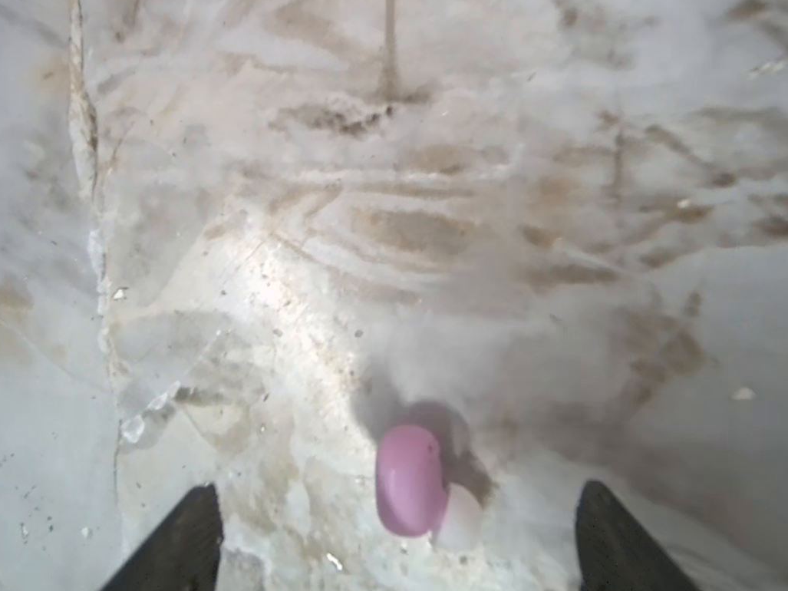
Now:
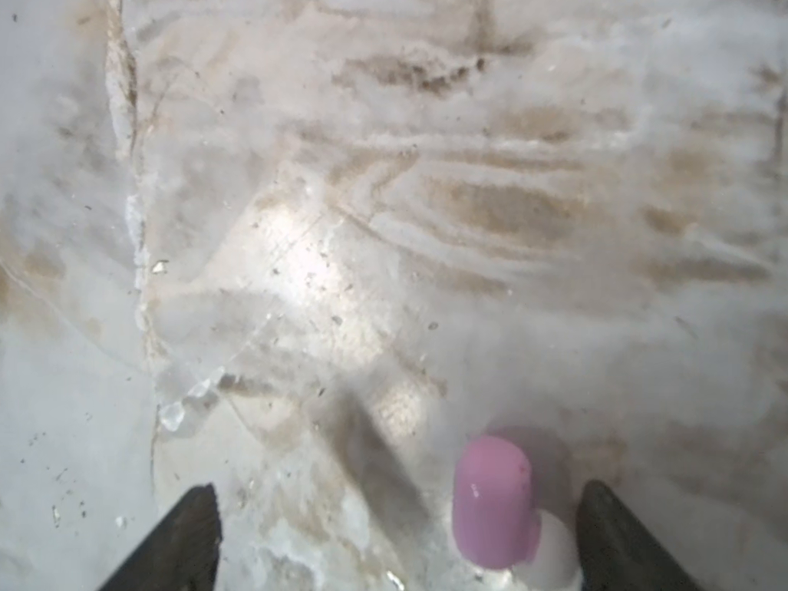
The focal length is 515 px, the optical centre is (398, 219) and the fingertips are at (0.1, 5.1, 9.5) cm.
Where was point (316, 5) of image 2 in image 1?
[253, 62]
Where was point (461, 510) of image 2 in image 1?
[386, 491]
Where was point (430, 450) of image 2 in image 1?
[360, 442]
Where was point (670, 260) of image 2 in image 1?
[543, 267]
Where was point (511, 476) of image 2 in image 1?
[426, 458]
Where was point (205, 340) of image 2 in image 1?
[162, 357]
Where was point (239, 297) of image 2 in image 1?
[191, 317]
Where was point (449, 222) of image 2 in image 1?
[368, 243]
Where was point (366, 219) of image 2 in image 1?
[300, 244]
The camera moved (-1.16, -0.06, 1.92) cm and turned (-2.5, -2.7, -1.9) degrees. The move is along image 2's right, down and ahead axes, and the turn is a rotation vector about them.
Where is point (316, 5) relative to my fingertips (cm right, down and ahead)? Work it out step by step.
Same point in image 1: (253, 62)
Lens distortion: small
Without the rotation = (253, 62) rotated by (2.5, 2.7, 1.9) degrees = (283, 35)
Shift in x = 283 - 316 = -33 px
Pixels from centre = 283 - 398 = -115 px
Depth = (focal length · move right - pixels from centre · move ahead) / shift = (515 · (-1.16) - (-115) · 1.92) / (-33) = (-597.4 - (-220.8)) / (-33) = -376.6 / (-33) = 11.4 cm
Right of the camera ≈ -1.8 cm
Down from the camera ≈ -4.4 cm
From the fingertips = (right, down, depth) - fingertips = (-1.8, -4.4, 11.4) - (0.1, 5.1, 9.5) = (-1.9, -9.5, 1.9) cm
Is that point where the fingertips would close? no
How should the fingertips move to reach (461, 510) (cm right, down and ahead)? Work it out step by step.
Same point in image 1: (386, 491)
Lens distortion: small
Without the rotation = (386, 491) rotated by (2.5, 2.7, 1.9) degrees = (402, 463)
Shift in x = 402 - 461 = -59 px
Pixels from centre = 402 - 398 = 4 px
Depth = (focal length · move right - pixels from centre · move ahead) / shift = (515 · (-1.16) - 4 · 1.92) / (-59) = (-597.4 - 7.68) / (-59) = -605.08 / (-59) = 10.3 cm
Right of the camera ≈ 1.3 cm
Down from the camera ≈ 5.4 cm
From the fingertips = (right, down, depth) - fingertips = (1.3, 5.4, 10.3) - (0.1, 5.1, 9.5) = (1.2, 0.3, 0.8) cm
Is that point where the fingertips would close? maybe
